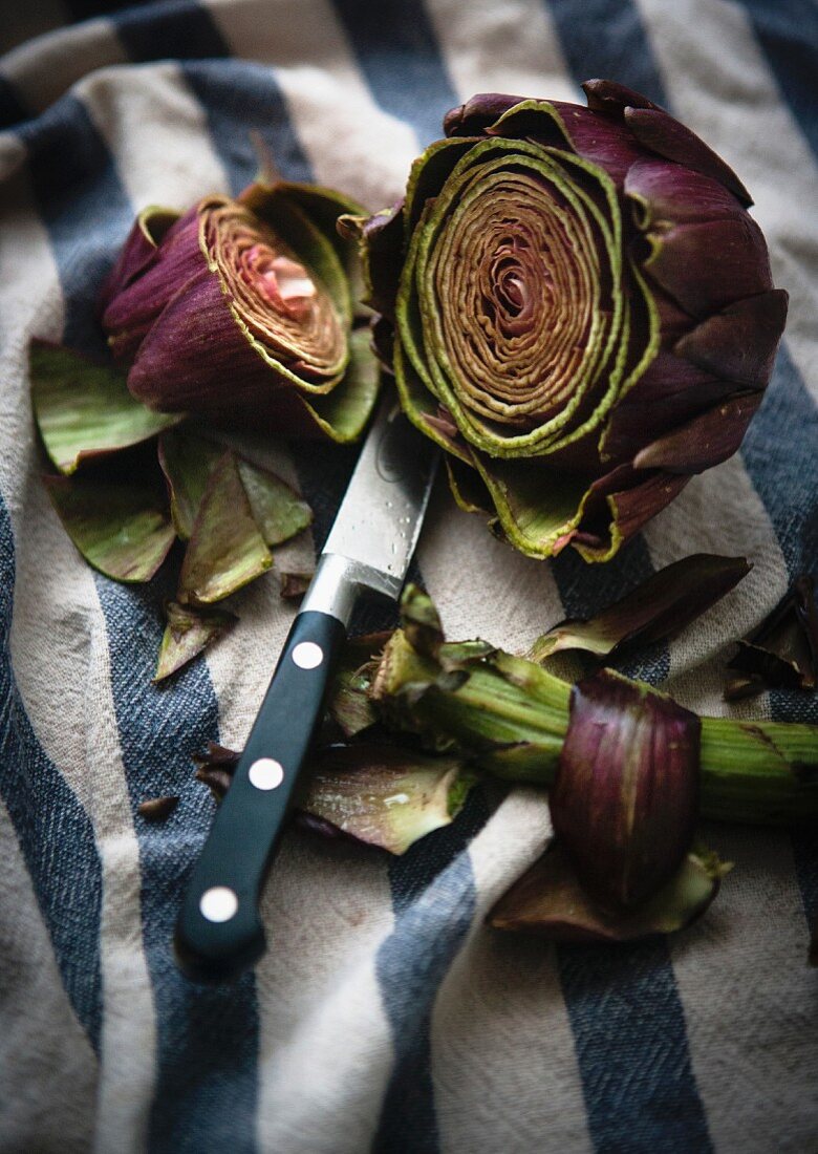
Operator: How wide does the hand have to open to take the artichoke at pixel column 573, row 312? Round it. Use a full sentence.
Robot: The span of the artichoke at pixel column 573, row 312 from edge to edge is 9 cm.
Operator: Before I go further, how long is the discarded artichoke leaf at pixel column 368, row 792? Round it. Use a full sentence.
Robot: At full length, the discarded artichoke leaf at pixel column 368, row 792 measures close to 6 cm.
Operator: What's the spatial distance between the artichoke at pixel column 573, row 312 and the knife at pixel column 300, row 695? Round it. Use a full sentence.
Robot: Between the artichoke at pixel column 573, row 312 and the knife at pixel column 300, row 695, the distance is 11 cm.
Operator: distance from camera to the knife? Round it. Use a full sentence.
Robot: Looking through the camera, the knife is about 35 cm away.
